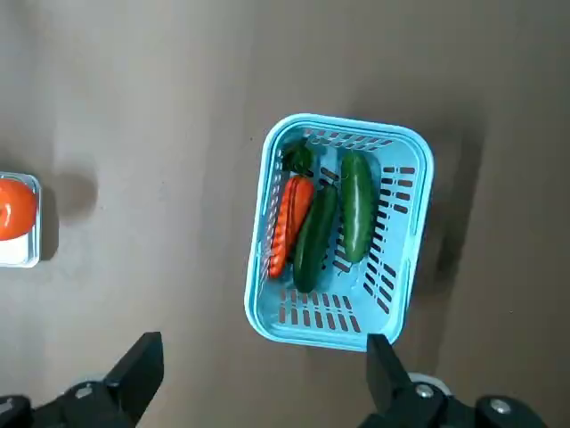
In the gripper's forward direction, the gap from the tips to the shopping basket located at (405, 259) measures 10.6 inches.
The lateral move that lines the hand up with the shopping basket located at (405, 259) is 6.1 inches to the right.
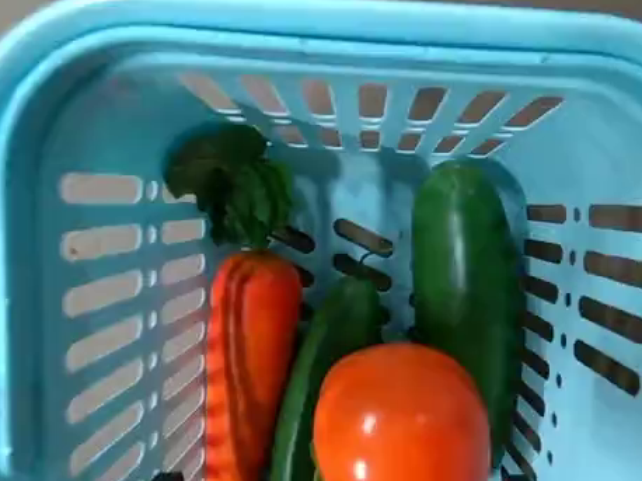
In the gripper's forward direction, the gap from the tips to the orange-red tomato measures 1.3 inches.
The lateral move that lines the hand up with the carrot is 2.1 inches to the left.
